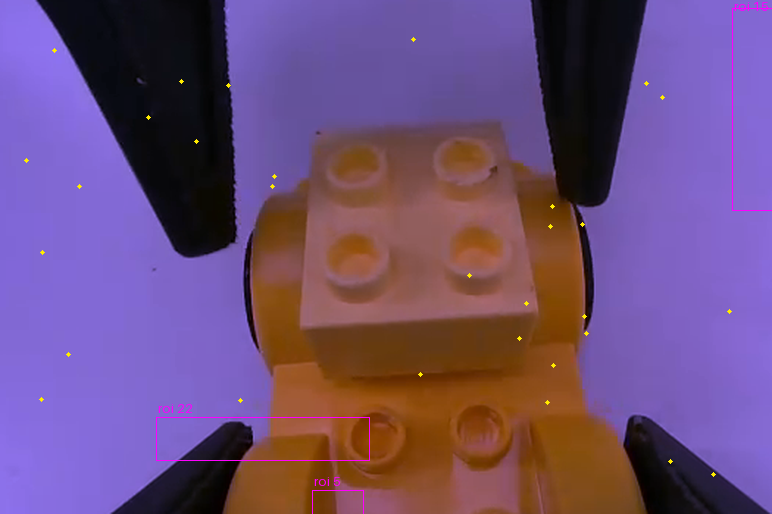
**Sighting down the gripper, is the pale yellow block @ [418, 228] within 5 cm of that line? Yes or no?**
Yes

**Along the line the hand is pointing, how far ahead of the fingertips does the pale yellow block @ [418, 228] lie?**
0.7 cm

